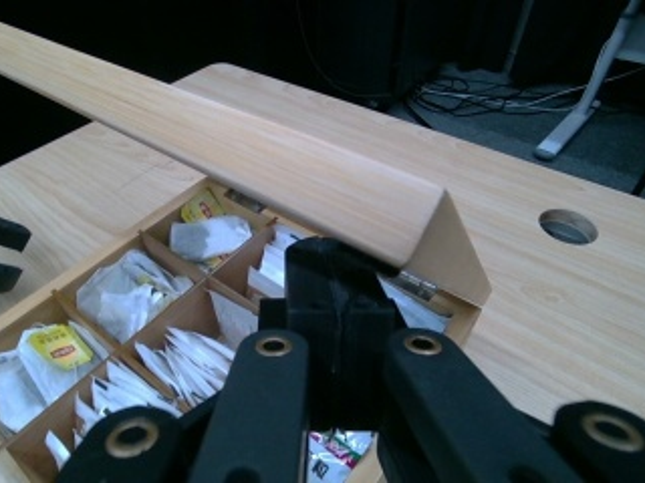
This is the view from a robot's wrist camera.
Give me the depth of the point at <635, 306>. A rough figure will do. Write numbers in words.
Three hundred sixty-four millimetres

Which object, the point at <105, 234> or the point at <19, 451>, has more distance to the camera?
The point at <105, 234>

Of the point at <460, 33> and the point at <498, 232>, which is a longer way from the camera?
The point at <460, 33>

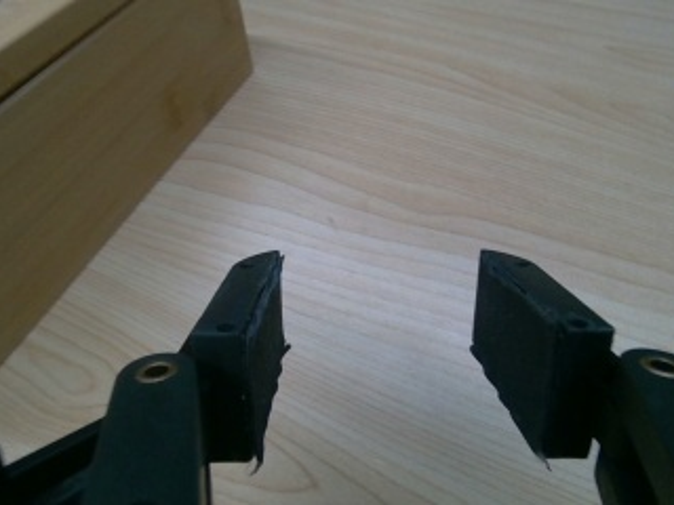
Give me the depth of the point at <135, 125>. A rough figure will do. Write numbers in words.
Two hundred two millimetres

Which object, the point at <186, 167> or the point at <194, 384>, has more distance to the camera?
The point at <186, 167>

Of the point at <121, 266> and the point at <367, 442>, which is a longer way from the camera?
The point at <121, 266>

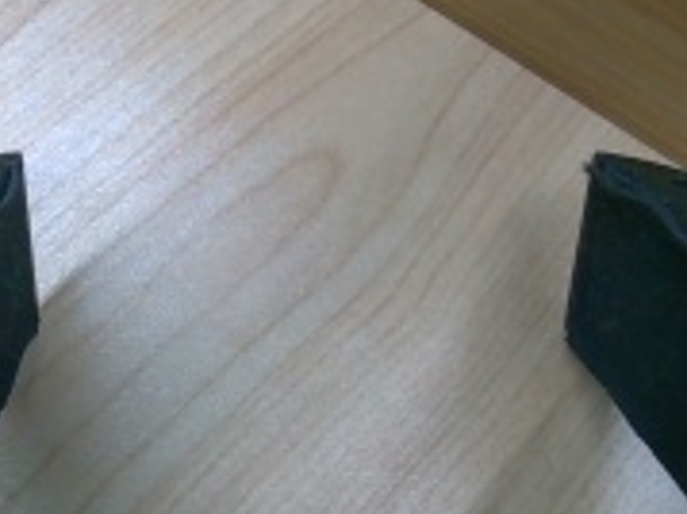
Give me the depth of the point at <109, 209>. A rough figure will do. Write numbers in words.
One hundred seven millimetres

